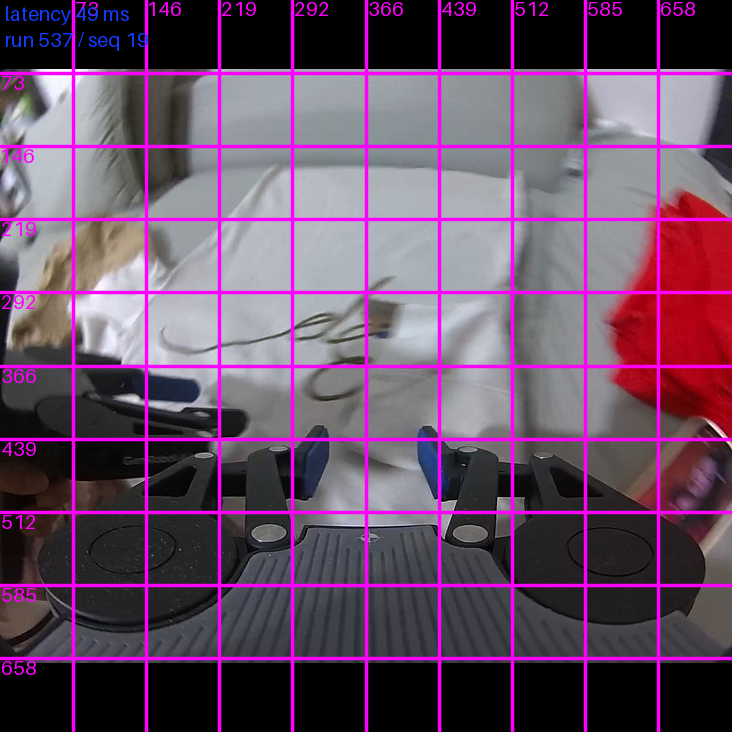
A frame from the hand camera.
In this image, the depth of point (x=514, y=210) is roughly 42.4 cm.
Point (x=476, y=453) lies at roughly 9.4 cm from the camera.
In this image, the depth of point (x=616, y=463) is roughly 20.2 cm.
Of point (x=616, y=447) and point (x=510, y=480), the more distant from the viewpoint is point (x=616, y=447).
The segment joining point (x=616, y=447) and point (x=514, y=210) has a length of 35.3 cm.
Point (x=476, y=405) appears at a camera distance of 23.4 cm.
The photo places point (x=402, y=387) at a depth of 24.8 cm.
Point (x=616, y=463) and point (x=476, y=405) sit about 12.2 cm from each other.
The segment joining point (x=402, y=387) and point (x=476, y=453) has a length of 15.4 cm.
